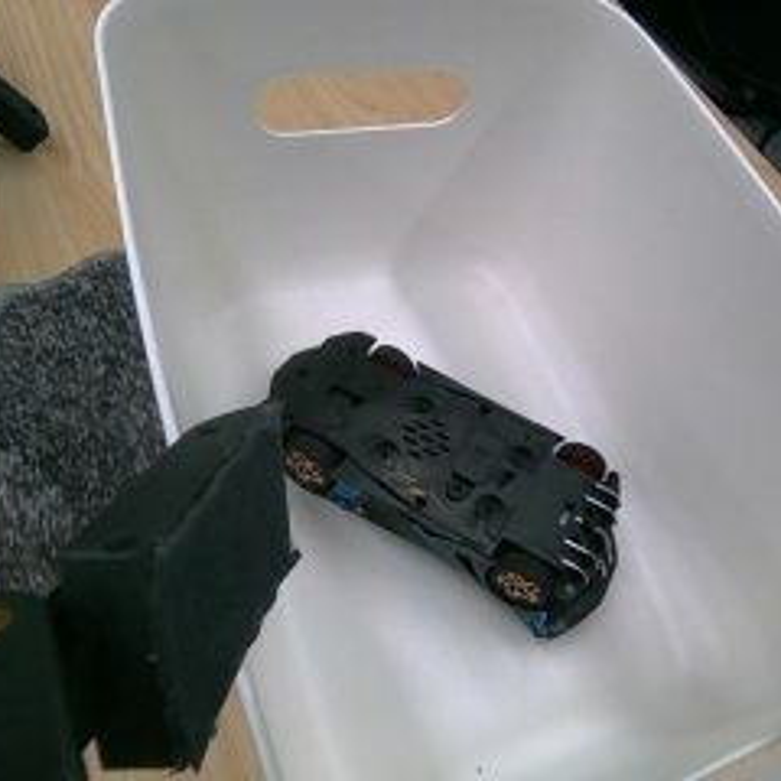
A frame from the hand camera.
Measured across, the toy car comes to 62 mm.
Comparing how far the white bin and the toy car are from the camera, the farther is the white bin.
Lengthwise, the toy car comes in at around 150 mm.
